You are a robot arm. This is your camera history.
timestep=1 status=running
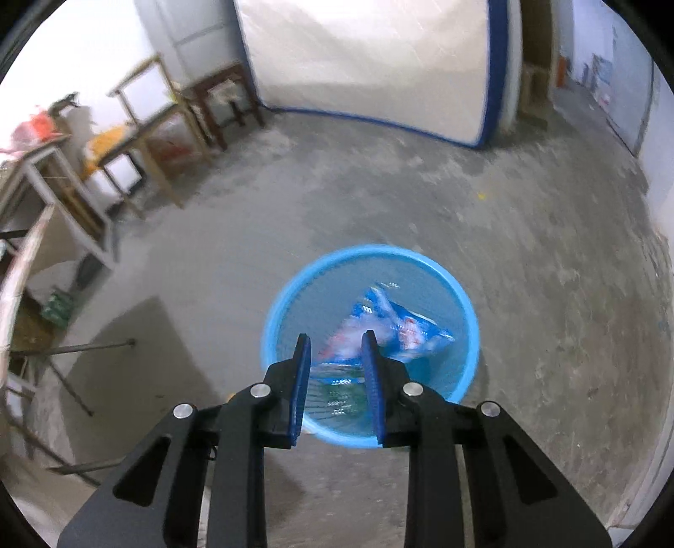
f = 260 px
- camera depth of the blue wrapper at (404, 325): 355 mm.
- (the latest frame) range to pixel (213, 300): 644 mm.
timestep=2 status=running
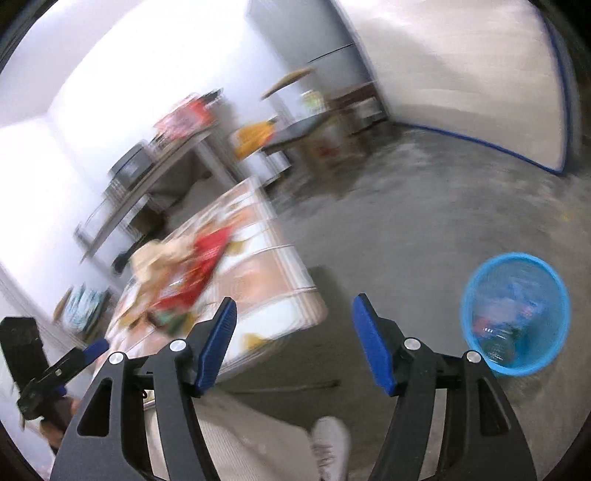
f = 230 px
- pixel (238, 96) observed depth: 1897 mm.
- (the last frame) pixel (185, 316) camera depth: 291 mm.
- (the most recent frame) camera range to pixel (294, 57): 1476 mm.
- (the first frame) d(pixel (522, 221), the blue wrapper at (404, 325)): 535 mm.
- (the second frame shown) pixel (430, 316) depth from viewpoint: 535 mm.
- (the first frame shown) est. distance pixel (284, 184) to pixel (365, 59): 637 mm.
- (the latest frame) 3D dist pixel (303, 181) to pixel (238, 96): 1230 mm.
